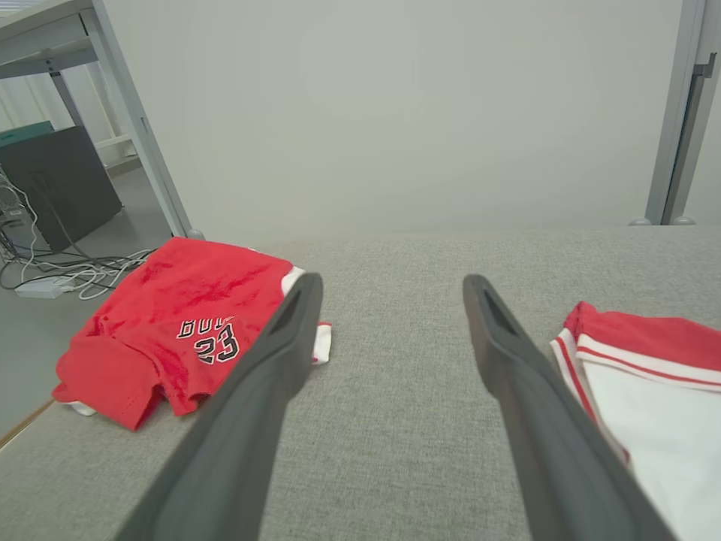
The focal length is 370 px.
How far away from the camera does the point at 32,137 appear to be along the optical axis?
155.0cm

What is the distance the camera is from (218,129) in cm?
77.5

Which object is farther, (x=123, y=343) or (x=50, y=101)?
(x=50, y=101)

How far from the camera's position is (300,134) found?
28.48 inches

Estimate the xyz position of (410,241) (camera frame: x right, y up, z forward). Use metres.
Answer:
(0.058, 0.033, 0.419)

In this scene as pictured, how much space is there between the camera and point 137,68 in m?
0.76

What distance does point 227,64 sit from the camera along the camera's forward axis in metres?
0.69

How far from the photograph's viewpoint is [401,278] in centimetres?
34.2

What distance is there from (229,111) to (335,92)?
0.23 metres

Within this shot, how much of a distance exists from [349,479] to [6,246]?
2059mm

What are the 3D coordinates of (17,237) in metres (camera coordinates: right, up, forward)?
(-1.417, 0.136, 1.620)

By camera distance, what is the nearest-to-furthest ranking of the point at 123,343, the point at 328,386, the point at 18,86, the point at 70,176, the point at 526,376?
the point at 526,376
the point at 328,386
the point at 123,343
the point at 70,176
the point at 18,86

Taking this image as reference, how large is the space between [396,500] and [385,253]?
0.847ft

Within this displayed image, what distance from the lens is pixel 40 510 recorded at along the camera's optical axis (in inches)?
8.72

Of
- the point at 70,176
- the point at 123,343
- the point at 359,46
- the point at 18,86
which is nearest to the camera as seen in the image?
the point at 123,343

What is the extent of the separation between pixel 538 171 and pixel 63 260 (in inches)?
69.33

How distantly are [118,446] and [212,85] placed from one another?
682 millimetres

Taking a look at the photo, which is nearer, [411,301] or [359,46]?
[411,301]

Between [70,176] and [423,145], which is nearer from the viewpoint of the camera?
[423,145]

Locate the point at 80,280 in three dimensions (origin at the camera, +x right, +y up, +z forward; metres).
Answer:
(-0.962, -0.035, 1.354)

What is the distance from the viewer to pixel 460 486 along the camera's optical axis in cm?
17.2

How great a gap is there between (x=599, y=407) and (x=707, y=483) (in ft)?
0.17

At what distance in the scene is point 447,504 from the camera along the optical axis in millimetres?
167
